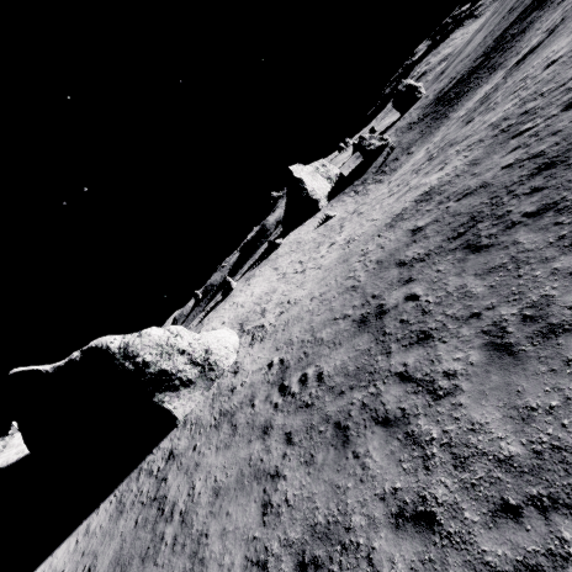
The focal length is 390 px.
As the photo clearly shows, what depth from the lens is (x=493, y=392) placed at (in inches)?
245

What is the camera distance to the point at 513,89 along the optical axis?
20042mm

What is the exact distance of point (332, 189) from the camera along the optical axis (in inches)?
2322

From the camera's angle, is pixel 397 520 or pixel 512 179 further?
pixel 512 179

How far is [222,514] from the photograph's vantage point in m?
10.8

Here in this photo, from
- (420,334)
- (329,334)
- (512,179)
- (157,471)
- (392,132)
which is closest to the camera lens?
(420,334)

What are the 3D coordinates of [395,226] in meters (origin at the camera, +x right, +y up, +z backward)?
(5.18, 2.83, -18.17)

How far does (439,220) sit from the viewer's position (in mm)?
13637

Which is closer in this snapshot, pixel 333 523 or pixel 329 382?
pixel 333 523

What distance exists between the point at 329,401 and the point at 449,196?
928 cm

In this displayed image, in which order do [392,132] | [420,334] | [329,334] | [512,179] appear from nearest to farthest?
[420,334]
[512,179]
[329,334]
[392,132]

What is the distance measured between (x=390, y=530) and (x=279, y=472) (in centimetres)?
448

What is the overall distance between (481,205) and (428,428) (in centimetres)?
773

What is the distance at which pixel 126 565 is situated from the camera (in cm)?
1304

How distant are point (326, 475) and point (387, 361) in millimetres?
2980

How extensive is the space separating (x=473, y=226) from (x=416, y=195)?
9.07m

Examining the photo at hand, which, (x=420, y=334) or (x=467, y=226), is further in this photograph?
(x=467, y=226)

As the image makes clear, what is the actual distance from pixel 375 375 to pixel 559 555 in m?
5.72

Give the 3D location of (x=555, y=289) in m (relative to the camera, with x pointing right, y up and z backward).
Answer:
(4.81, -0.05, -6.63)

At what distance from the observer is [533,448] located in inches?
198

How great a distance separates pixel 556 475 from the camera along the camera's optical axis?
179 inches

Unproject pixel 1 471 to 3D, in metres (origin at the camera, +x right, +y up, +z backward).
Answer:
(-14.63, -9.62, -21.91)

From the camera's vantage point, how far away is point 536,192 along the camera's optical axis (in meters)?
9.36
